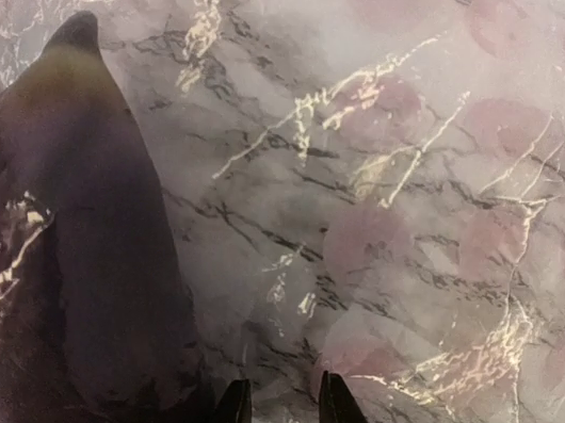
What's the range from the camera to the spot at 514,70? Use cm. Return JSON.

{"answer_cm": 9.8}

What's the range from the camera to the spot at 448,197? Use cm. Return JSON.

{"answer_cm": 10.1}

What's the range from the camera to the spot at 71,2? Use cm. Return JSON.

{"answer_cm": 11.7}

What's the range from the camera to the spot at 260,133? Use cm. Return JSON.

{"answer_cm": 10.8}

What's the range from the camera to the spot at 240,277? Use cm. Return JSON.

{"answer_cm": 10.8}

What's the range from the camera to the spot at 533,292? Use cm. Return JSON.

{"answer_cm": 9.7}

